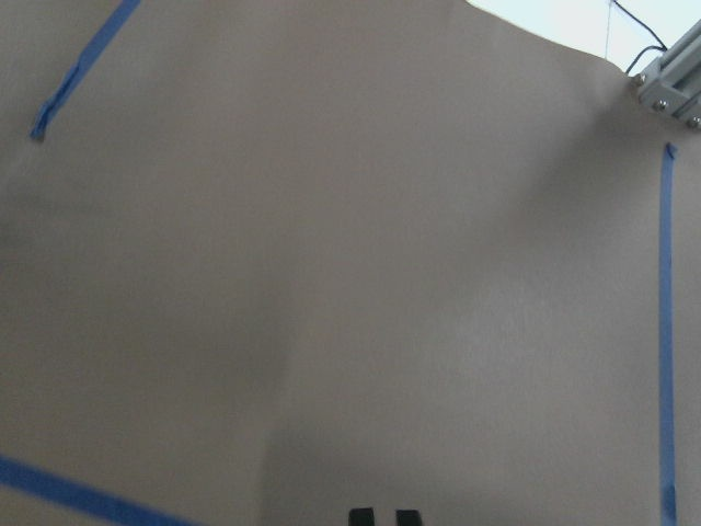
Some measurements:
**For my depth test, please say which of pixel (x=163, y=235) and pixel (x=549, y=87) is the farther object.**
pixel (x=549, y=87)

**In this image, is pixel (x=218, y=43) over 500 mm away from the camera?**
nope

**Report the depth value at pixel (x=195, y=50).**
338 mm

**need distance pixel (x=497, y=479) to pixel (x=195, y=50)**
319 mm

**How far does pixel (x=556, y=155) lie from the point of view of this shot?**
377 mm

